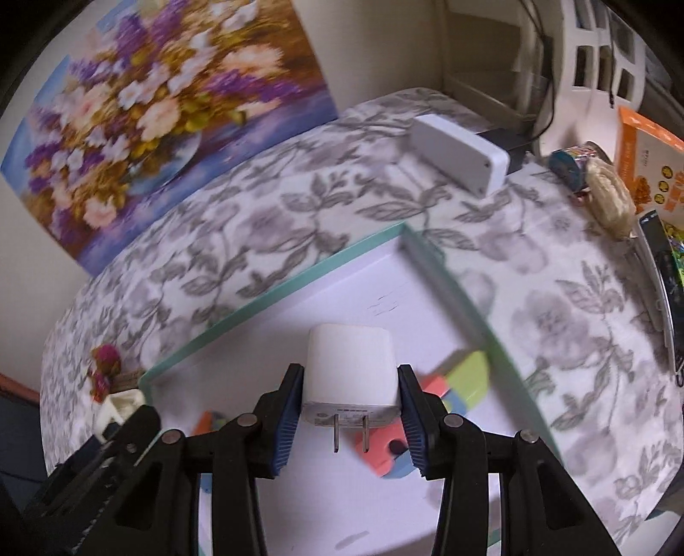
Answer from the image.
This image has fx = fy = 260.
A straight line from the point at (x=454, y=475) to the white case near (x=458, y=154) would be 256 mm long.
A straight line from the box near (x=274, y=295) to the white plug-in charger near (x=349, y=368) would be 113 mm long.
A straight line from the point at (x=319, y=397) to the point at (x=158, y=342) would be 249 mm long.
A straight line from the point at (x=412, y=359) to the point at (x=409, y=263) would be 78 mm long.
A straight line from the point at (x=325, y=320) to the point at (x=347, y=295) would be 26 mm long.
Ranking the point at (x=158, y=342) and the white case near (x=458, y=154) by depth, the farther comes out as the point at (x=158, y=342).
